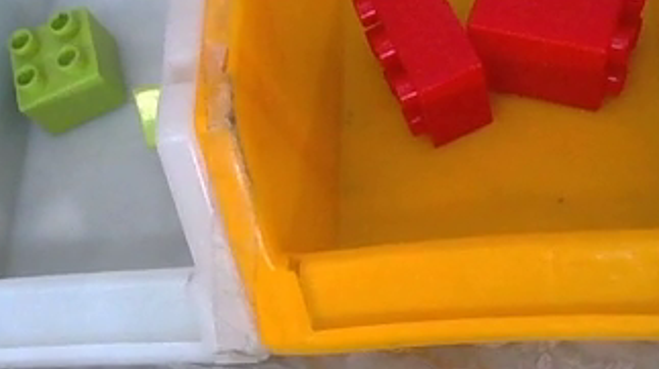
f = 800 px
Query: Suppose the photo fades out column by column, beginning on the right. Is the white bin at [43, 310] gone before the middle of the picture?
Result: no
Query: Which way, left or right, should the white bin at [43, 310] be pushed, as seen from the camera, to bring it to the middle of the picture?
Result: right
